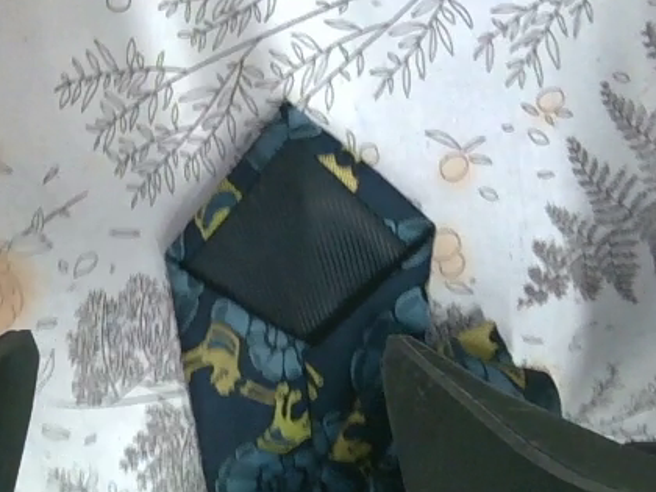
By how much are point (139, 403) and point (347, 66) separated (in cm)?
12.0

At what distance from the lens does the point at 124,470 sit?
0.210 metres

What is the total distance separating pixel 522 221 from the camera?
219 mm

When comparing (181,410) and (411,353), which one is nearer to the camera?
(411,353)

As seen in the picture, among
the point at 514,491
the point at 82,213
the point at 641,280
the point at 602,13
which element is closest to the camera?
the point at 514,491

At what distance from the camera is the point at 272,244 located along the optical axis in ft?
0.641

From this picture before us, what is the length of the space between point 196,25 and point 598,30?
0.116 metres

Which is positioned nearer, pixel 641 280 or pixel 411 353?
pixel 411 353

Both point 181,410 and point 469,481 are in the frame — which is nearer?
point 469,481

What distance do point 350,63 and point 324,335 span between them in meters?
0.080

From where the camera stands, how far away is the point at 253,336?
0.201 metres

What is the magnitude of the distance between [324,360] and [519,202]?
77mm

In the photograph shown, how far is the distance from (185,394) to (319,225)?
6.9cm

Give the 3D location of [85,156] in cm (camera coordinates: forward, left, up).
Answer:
(18.1, 6.8, 2.5)

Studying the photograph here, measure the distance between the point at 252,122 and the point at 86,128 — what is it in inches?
1.83

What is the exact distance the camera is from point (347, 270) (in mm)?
205

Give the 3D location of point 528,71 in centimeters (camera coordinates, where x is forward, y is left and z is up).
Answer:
(20.6, -5.7, 5.0)

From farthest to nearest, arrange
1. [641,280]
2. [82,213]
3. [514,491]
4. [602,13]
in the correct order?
[641,280] → [602,13] → [82,213] → [514,491]

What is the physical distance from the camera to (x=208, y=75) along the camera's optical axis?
0.603ft

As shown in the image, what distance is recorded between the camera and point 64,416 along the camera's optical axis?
20.0 cm

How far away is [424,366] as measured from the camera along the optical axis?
0.418ft

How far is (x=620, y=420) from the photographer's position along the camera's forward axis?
0.250m

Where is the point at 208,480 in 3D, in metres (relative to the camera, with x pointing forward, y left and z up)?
(0.214, 0.039, -0.077)
